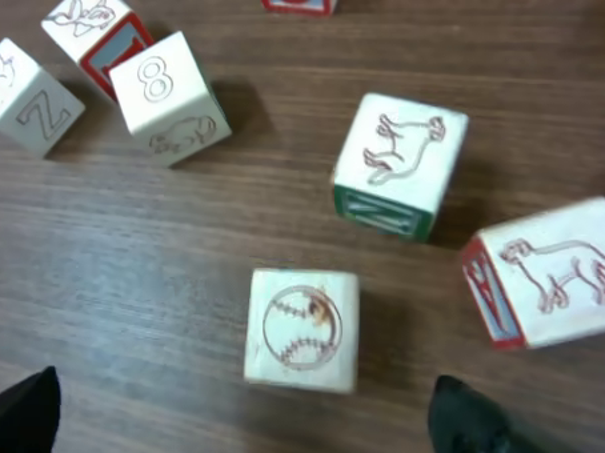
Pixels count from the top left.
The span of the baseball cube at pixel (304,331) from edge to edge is 3 cm.
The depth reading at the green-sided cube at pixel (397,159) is 12 cm.
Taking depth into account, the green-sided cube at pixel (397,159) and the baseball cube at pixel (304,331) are 5 cm apart.
